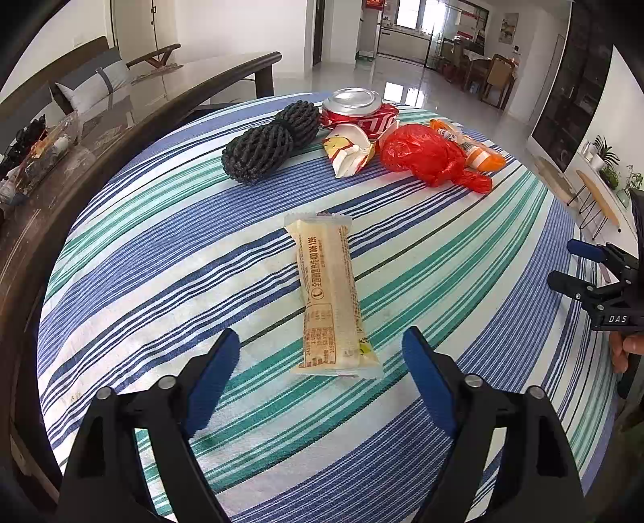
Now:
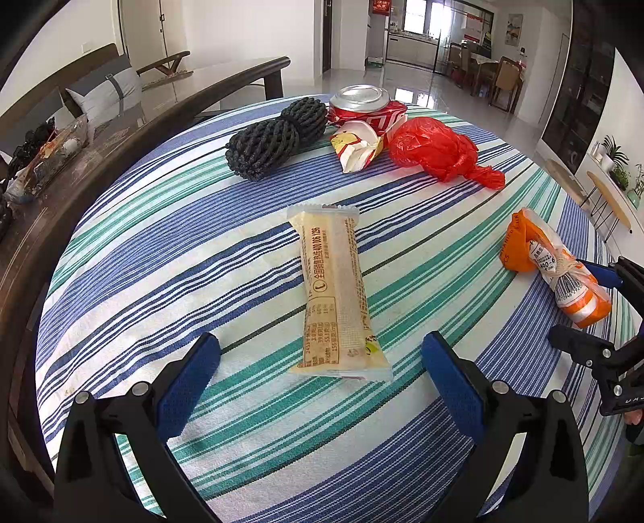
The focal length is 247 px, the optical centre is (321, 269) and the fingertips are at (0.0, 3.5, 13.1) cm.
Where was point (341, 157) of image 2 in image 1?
[334, 162]
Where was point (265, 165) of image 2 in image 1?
[261, 171]
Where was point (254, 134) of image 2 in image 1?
[251, 141]
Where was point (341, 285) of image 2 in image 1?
[336, 291]
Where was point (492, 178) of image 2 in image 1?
[479, 183]
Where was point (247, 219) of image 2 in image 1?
[244, 224]
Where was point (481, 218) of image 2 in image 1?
[467, 222]
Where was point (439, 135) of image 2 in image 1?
[429, 142]
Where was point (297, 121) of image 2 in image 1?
[291, 125]
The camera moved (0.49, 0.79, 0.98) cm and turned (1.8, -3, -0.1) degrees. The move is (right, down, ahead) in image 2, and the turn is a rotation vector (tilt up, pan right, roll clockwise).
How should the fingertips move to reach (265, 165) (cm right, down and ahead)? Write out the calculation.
Same point in image 1: (261, 171)
Lens distortion: small
Corrected for the turn = (261, 171) rotated by (-1.8, 3, 0.1) degrees = (275, 181)
Shift in y = 181 - 165 = 16 px
Pixels from centre = 181 - 269 = -88 px
Depth = (focal length * move down - pixels from centre * move ahead) / shift = (247 * 0.79 - (-88) * 0.98) / 16 = (195.13 - (-86.24)) / 16 = 281.37 / 16 = 17.6 cm
Right of the camera ≈ -4.3 cm
Down from the camera ≈ -8.0 cm
Offset = (right, down, depth) - fingertips = (-4.3, -8.0, 17.6) - (0.0, 3.5, 13.1) = (-4.3, -11.5, 4.5) cm
Would closing now pinch that exact spot? no
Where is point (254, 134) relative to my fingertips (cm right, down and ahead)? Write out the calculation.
Same point in image 1: (251, 141)
Lens distortion: too large to triangulate
Estimated depth ≈ 15.4 cm
Right of the camera ≈ -4.8 cm
Down from the camera ≈ -9.7 cm
Offset = (right, down, depth) - fingertips = (-4.8, -9.7, 15.4) - (0.0, 3.5, 13.1) = (-4.8, -13.2, 2.3) cm
Would closing now pinch that exact spot? no
